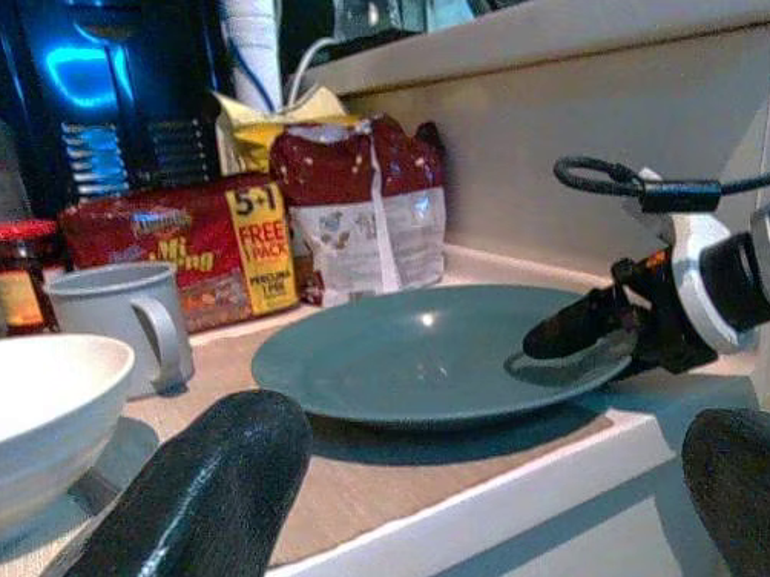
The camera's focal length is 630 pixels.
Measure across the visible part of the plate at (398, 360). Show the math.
Physical size ~ 21.9 cm
Edge pixels: (252, 369), (633, 347)
Size in pixels = sqrt((633 - 252)**2 + (369 - 347)**2) = 382 px
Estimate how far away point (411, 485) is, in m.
0.308
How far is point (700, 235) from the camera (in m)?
0.318
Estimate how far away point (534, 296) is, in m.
0.472
